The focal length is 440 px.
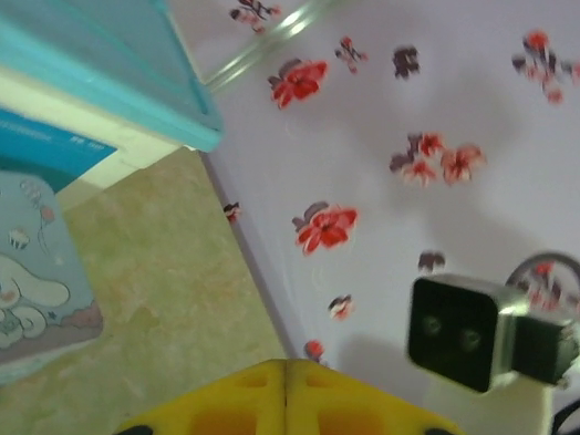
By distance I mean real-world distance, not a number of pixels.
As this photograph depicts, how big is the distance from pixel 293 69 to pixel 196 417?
0.814m

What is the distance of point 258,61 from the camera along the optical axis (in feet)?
2.781

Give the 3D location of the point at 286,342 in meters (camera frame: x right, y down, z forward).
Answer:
(-0.007, 0.217, 0.752)

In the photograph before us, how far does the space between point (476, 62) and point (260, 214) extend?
0.446 metres

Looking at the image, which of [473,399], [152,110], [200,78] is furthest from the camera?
[200,78]

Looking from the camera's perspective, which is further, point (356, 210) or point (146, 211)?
point (356, 210)

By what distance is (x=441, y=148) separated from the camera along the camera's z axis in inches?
28.01

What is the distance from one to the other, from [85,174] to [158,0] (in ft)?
0.648

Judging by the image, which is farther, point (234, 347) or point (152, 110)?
point (234, 347)

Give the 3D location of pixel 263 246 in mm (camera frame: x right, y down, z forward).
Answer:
(-48, 53, 805)

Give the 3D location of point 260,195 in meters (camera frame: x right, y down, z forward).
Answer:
(-0.055, -0.042, 0.820)

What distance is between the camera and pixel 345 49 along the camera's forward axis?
2.584 feet

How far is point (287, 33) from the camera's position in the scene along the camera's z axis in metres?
0.823

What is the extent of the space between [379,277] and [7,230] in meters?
0.567

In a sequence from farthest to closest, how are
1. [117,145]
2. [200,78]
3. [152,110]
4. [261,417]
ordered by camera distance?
[200,78]
[117,145]
[152,110]
[261,417]

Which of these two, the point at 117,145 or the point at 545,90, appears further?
the point at 545,90

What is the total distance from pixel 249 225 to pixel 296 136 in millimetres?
186

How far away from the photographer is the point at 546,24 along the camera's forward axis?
26.57 inches

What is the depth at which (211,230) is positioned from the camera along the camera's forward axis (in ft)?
2.253

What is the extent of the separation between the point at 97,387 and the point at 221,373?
183mm

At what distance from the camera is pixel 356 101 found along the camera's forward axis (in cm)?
77.1

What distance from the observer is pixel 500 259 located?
662 millimetres

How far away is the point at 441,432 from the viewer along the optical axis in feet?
0.208
